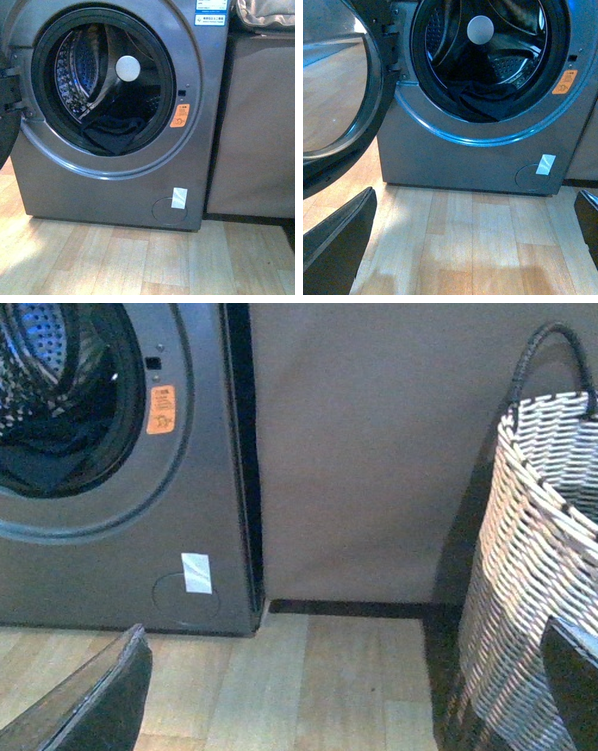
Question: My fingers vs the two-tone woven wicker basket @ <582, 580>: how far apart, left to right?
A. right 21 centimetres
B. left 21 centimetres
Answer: A

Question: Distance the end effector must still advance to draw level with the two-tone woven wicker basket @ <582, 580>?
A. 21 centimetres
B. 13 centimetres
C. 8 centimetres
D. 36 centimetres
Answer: A

